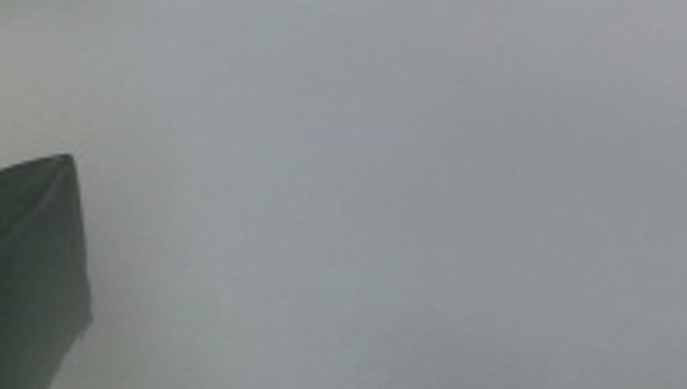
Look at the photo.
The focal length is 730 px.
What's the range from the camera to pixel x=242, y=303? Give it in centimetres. 20.4
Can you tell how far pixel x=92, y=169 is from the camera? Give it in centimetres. 25.2
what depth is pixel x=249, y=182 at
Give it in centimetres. 24.5
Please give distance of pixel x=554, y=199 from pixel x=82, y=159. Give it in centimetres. 16.2
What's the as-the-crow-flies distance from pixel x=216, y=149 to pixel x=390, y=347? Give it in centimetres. 10.6
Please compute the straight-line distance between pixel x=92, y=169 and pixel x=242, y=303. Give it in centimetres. 8.5
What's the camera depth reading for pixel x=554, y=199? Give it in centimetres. 23.7
